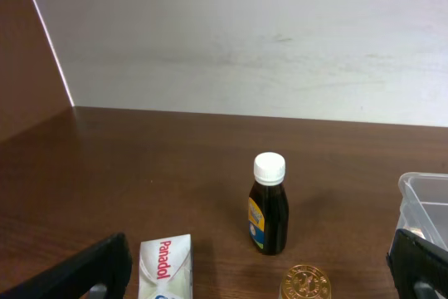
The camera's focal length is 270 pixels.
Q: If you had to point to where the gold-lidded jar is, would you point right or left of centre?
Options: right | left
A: right
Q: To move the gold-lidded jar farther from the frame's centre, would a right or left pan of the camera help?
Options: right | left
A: left
